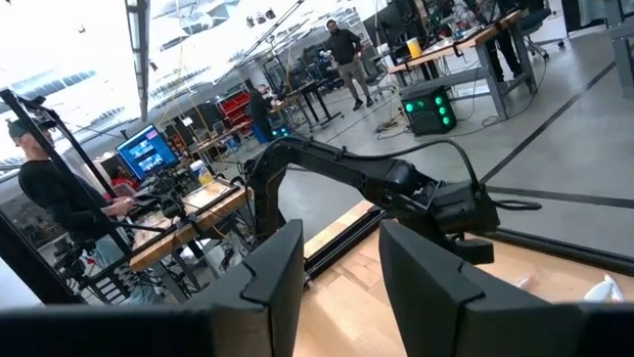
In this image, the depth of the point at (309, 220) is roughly 328 cm.
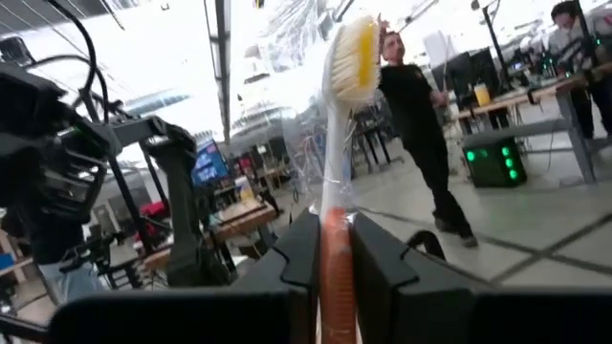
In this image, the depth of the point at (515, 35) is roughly 348 cm.
